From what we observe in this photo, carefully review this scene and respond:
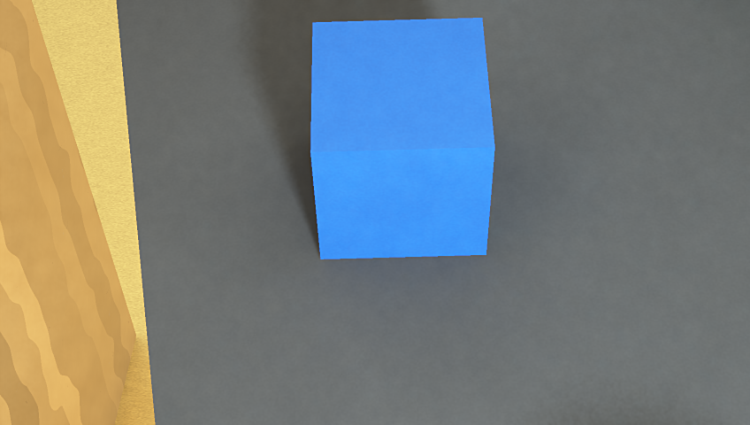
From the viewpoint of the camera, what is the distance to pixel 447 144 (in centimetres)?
30.9

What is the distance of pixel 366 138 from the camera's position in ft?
1.018

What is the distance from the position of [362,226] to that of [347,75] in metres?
0.039

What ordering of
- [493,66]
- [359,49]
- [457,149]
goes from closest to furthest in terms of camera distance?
[457,149], [359,49], [493,66]

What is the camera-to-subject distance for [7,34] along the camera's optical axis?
38.64 inches

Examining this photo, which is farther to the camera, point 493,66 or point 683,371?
point 493,66

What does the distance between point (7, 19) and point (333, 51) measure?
0.712 metres

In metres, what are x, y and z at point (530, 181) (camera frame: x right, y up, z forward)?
(0.043, 0.008, 0.357)

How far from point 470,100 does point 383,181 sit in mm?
29

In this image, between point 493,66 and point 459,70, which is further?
point 493,66

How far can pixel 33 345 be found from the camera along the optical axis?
108.5 centimetres

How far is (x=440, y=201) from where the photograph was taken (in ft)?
1.063

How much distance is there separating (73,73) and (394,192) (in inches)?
55.65

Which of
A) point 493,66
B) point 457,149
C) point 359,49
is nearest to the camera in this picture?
point 457,149

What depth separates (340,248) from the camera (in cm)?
33.9

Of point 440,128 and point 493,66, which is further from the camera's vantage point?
point 493,66

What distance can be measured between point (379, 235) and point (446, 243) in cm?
1.8

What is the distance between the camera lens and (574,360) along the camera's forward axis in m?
0.322

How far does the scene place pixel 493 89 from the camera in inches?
14.91

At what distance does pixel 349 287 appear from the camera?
1.106 ft

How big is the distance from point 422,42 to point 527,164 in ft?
0.174

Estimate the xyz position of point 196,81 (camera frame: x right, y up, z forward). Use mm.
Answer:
(-53, 39, 383)

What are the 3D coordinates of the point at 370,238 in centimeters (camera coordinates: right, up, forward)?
(-0.1, -0.7, 33.6)
